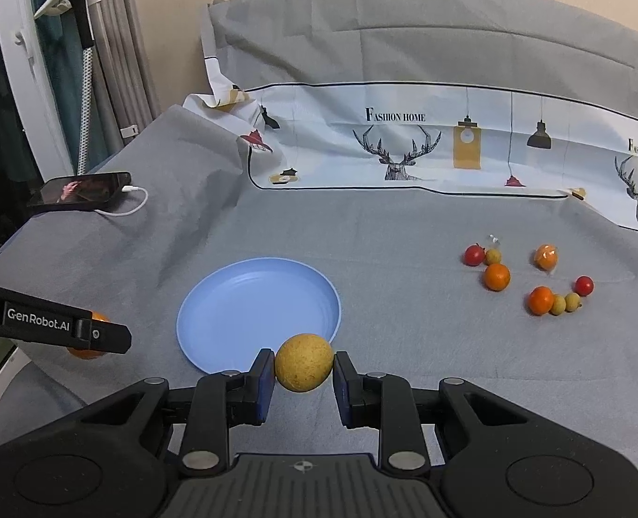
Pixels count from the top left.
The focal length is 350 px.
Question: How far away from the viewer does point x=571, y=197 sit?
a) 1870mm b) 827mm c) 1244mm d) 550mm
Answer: d) 550mm

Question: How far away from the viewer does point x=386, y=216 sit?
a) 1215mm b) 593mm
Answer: b) 593mm

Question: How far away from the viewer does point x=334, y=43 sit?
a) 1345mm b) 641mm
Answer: b) 641mm

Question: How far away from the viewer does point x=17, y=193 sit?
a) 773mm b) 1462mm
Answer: b) 1462mm

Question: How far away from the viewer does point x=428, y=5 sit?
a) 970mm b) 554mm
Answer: b) 554mm

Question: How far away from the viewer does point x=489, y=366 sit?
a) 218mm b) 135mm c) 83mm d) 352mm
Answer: d) 352mm

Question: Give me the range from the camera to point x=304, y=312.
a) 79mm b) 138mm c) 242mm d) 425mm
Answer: d) 425mm

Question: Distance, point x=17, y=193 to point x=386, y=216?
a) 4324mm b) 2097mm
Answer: b) 2097mm

